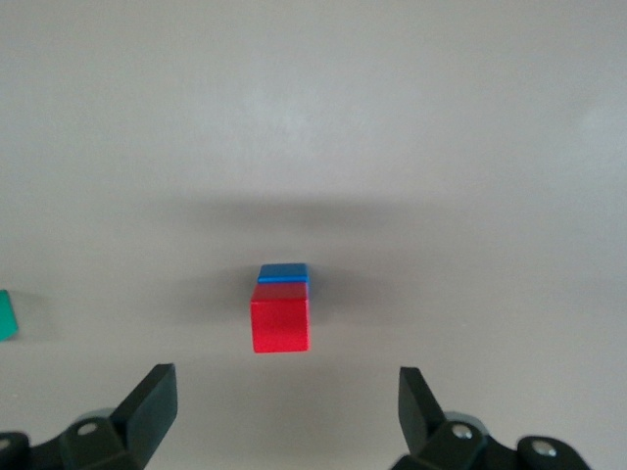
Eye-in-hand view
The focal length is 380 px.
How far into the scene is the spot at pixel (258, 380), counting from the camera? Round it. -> 44 cm
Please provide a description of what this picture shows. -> The picture shows a red block in front of a blue block on a plain pale surface, with part of a green object at the left edge and two black gripper fingers at the bottom.
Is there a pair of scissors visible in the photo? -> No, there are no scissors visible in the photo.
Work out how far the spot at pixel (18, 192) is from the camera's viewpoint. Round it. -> 38 cm
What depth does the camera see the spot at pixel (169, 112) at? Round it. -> 38 cm
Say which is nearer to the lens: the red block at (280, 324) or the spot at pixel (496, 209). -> the red block at (280, 324)
